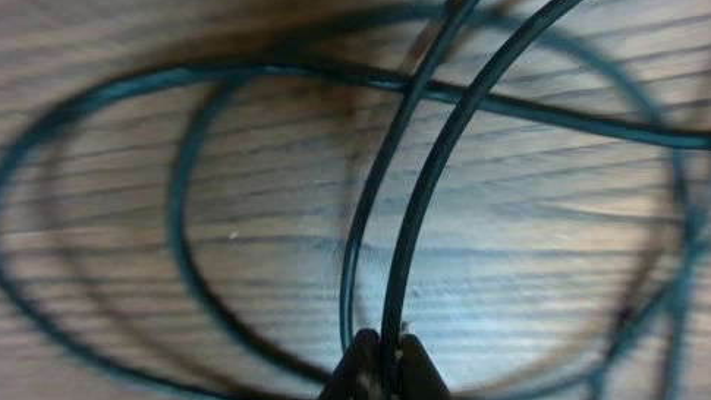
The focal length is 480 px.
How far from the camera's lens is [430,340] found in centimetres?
15.1

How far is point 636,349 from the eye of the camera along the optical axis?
0.492 ft

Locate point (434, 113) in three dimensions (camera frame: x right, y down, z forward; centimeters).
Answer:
(2.1, -2.2, 12.1)

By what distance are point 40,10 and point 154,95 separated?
0.101 ft

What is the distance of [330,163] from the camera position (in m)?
0.128

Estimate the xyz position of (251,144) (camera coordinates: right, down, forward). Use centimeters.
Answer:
(-2.7, -1.5, 12.7)

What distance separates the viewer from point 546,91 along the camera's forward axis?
0.118 metres

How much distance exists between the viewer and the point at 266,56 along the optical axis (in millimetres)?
118

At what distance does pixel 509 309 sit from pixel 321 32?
0.321 ft

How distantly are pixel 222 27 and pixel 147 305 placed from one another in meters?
0.086

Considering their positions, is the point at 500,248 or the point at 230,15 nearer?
the point at 230,15

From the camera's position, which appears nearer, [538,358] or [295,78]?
[295,78]

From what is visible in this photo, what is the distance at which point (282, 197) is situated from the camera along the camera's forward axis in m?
0.133

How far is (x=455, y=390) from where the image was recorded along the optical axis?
6.26 inches

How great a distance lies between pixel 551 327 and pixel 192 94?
125 millimetres

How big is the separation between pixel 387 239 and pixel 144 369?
0.300 feet

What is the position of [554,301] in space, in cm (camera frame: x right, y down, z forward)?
(6.2, 3.1, 14.3)

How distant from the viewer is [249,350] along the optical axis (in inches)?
6.10

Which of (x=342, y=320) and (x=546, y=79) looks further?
(x=342, y=320)

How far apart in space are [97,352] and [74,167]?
0.063 m

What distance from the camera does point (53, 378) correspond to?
0.162 metres
